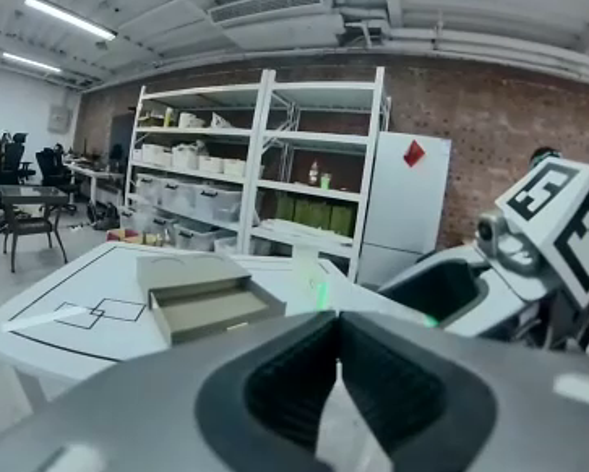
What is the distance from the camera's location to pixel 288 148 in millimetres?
2480

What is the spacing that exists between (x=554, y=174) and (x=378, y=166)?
1.645m

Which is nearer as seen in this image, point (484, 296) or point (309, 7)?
point (484, 296)

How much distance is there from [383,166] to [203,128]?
5.824 ft

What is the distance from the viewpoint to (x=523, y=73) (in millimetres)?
1414

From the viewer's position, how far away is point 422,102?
190.6cm

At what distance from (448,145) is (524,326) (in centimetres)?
170.5

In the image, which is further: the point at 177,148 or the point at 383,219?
the point at 177,148

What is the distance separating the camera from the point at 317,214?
7.039 feet

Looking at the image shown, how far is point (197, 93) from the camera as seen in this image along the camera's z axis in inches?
89.37

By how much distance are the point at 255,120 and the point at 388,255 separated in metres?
1.545

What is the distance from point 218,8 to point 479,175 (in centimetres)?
306.1

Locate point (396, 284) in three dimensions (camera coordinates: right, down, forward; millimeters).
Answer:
(98, 50, 229)

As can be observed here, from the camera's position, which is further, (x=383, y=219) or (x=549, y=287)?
(x=383, y=219)

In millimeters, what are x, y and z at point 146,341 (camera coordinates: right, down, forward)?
(-252, 185, 392)

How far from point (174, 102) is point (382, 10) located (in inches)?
105.76

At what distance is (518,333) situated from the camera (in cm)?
12.4

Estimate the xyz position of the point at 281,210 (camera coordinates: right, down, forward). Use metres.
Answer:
(-0.124, -0.240, 2.299)

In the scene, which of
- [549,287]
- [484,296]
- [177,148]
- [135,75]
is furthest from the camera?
[135,75]

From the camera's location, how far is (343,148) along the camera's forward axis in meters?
2.119

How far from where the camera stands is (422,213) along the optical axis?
156.4 cm

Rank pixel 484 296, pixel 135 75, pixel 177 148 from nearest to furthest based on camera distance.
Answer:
pixel 484 296, pixel 177 148, pixel 135 75

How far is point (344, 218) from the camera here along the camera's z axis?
2.023 metres
